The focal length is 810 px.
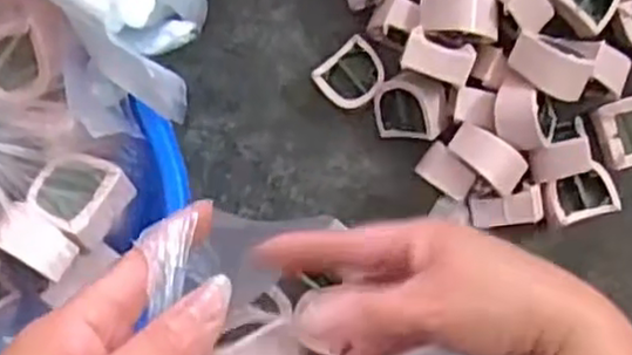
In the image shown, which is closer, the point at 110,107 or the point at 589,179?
the point at 110,107

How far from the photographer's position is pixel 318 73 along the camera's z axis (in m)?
0.583

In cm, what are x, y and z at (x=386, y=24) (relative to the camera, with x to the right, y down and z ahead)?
(4.8, -10.5, 55.9)

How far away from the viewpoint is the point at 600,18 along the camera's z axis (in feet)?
1.812

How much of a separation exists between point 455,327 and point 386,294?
33mm

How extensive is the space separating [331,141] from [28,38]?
0.777 ft

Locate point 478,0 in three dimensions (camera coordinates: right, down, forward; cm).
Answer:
(10.8, -11.7, 53.8)

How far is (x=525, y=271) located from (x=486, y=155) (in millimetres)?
194

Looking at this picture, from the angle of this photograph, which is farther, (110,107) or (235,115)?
(235,115)

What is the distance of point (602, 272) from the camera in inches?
23.37

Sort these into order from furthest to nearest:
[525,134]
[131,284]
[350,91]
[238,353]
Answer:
1. [350,91]
2. [525,134]
3. [238,353]
4. [131,284]

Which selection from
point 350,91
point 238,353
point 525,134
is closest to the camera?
point 238,353

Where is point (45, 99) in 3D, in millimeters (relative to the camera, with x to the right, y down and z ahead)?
(-147, -43, 443)

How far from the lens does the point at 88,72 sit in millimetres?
445

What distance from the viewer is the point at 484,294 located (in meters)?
0.343

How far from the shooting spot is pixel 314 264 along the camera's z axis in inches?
15.13

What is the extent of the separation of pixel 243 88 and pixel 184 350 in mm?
346

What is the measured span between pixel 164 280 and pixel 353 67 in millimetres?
308

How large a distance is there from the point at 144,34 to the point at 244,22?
0.179 m

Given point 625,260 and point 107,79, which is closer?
point 107,79

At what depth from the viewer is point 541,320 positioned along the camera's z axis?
0.335 m

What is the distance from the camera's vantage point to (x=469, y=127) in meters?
0.543

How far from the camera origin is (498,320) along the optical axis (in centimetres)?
34.0
